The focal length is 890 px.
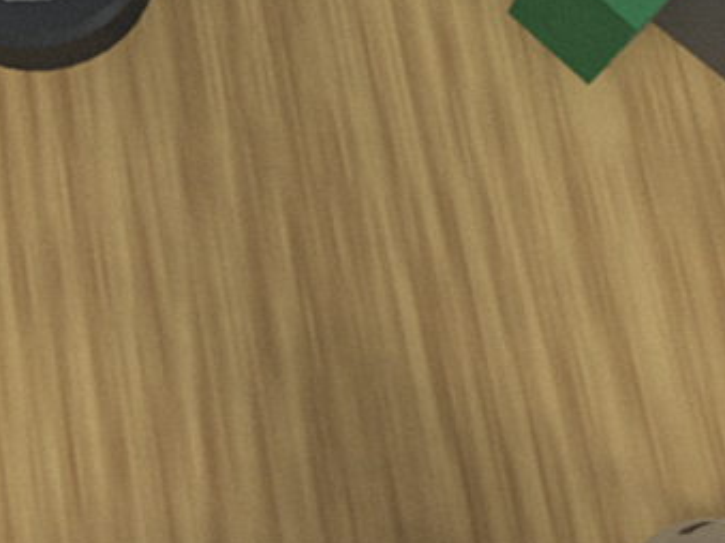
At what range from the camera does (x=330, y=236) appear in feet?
1.078

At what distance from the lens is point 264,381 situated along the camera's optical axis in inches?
12.24

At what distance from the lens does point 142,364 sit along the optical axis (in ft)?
1.003

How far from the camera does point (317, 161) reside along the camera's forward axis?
336 millimetres

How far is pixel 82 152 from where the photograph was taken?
32.3cm

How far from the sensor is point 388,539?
0.994 feet

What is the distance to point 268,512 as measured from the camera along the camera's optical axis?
0.982ft

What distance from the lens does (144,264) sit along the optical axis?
1.035 ft

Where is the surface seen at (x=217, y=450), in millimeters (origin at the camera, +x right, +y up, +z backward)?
(-50, -62, -302)

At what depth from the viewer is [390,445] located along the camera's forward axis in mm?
312

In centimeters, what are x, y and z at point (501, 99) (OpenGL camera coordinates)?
(5.2, 6.5, -35.3)
